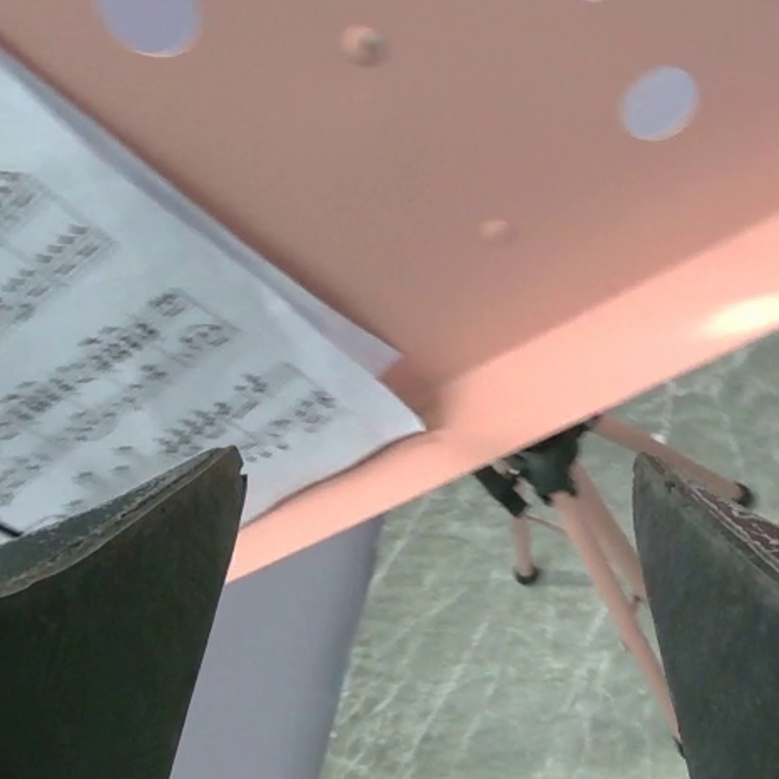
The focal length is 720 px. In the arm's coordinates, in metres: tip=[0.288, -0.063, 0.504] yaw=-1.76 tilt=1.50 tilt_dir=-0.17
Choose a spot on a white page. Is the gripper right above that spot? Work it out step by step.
White page: at (66, 348)
Going straight down, the gripper lands at: (691, 768)
Gap right in the picture ~ -0.105 m
Gap up in the picture ~ 0.049 m
Picture right, in the arm's axes = (cos(yaw), sin(yaw)) = (cos(-1.76), sin(-1.76)) = (-0.188, -0.982)
Picture up, in the arm's axes = (-sin(yaw), cos(yaw)) = (0.982, -0.188)
Move = gap right * picture right + gap up * picture up = -0.105 * (-0.188, -0.982) + 0.049 * (0.982, -0.188) = (0.068, 0.094) m
Goal = tip + move = (0.288, -0.063) + (0.068, 0.094) = (0.356, 0.031) m
Length of the move = sqrt(0.068**2 + 0.094**2) = 0.116 m
Lined up (within 0.02 m)? 0.116 >= 0.02, so no
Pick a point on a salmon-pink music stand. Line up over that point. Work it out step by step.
Salmon-pink music stand: at (380, 111)
Going straight down, the gripper lands at: (691, 768)
Gap right in the picture ~ -0.003 m
Gap up in the picture ~ 0.082 m
Picture right, in the arm's axes = (cos(yaw), sin(yaw)) = (cos(-1.76), sin(-1.76)) = (-0.188, -0.982)
Picture up, in the arm's axes = (-sin(yaw), cos(yaw)) = (0.982, -0.188)
Move = gap right * picture right + gap up * picture up = -0.003 * (-0.188, -0.982) + 0.082 * (0.982, -0.188) = (0.081, -0.012) m
Goal = tip + move = (0.288, -0.063) + (0.081, -0.012) = (0.369, -0.075) m
Length of the move = sqrt(0.081**2 + (-0.012)**2) = 0.082 m
Lined up to begin with (within 0.02 m)? 0.082 >= 0.02, so no
